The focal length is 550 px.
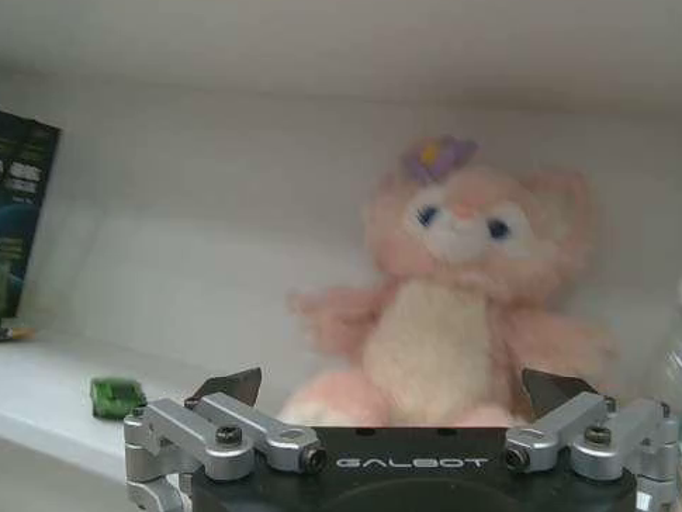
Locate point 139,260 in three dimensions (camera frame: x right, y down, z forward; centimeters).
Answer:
(-24.2, 0.6, 67.6)

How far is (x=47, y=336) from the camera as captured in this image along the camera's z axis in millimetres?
667

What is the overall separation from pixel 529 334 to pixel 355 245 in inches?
8.71

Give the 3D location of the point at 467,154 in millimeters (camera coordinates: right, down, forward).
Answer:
(105, -85, 455)

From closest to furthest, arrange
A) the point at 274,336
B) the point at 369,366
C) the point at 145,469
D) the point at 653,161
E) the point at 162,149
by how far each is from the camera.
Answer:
1. the point at 145,469
2. the point at 369,366
3. the point at 653,161
4. the point at 274,336
5. the point at 162,149

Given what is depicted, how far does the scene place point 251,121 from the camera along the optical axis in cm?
62.9

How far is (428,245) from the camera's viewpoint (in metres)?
0.425

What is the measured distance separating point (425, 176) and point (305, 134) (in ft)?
0.629

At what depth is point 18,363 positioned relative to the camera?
1.783 ft

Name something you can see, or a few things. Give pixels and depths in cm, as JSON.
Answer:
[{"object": "car", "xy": [117, 397], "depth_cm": 43.7}]

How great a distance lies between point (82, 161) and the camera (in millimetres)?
719

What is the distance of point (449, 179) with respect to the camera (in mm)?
440

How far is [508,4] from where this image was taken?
1.077ft

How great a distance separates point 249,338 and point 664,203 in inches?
17.08

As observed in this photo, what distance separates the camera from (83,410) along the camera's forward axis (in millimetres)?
449

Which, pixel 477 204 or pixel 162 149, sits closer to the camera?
pixel 477 204

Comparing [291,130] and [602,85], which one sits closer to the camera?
[602,85]

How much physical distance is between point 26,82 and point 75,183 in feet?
0.555
